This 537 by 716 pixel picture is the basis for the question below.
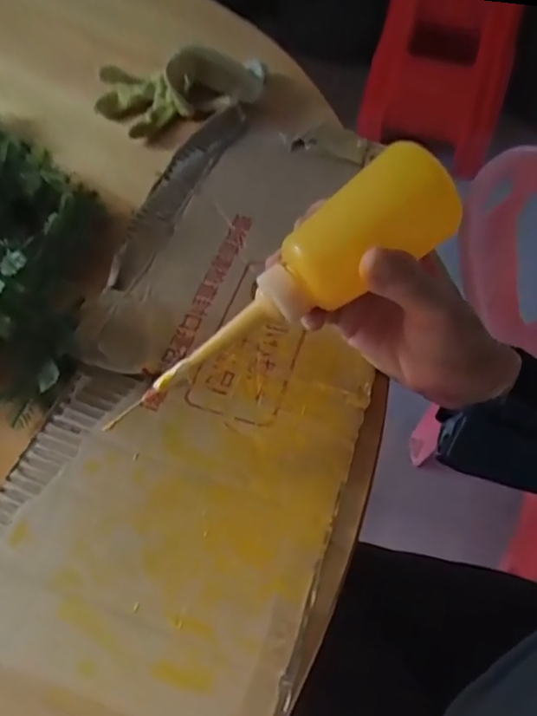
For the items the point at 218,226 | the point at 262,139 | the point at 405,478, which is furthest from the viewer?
the point at 405,478

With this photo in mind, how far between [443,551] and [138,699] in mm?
1003

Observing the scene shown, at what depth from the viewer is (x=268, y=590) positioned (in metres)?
0.273

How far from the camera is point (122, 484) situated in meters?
0.301

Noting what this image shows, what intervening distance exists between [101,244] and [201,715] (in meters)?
0.298

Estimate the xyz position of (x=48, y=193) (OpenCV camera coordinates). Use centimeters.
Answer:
(-15.0, -11.2, 38.3)

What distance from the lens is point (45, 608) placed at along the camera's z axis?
0.865 feet

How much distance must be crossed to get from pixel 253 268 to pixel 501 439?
0.195m

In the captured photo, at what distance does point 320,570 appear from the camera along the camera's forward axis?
281mm

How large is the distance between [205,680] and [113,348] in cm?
18.8

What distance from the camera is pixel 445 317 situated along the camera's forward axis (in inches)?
11.54

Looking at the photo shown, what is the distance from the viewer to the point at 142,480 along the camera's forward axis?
302mm

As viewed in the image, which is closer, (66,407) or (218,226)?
(66,407)

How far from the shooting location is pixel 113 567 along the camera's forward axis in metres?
0.276

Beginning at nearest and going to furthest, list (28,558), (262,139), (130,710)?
(130,710) → (28,558) → (262,139)

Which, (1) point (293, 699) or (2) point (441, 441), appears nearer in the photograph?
(1) point (293, 699)

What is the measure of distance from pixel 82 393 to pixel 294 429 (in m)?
0.126

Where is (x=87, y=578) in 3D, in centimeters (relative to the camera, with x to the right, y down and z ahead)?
(-8.8, 10.7, 27.2)

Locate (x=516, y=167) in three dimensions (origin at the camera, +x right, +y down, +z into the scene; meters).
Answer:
(0.368, -0.282, 0.832)

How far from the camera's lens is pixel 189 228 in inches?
16.09

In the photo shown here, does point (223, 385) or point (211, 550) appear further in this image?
point (223, 385)

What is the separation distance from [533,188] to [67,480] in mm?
903

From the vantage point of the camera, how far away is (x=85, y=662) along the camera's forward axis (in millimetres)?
250
